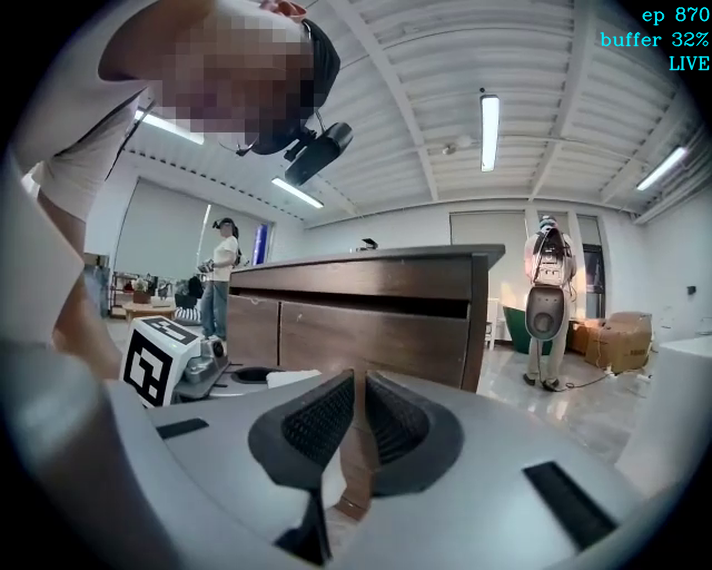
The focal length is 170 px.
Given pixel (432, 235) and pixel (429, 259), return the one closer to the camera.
pixel (429, 259)
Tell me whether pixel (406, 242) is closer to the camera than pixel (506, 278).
No
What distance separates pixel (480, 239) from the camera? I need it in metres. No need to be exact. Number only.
3.0
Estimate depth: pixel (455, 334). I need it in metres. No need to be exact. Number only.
0.2
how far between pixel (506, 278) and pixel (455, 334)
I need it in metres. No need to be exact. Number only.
3.7
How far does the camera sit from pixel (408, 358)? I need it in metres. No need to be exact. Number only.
0.2
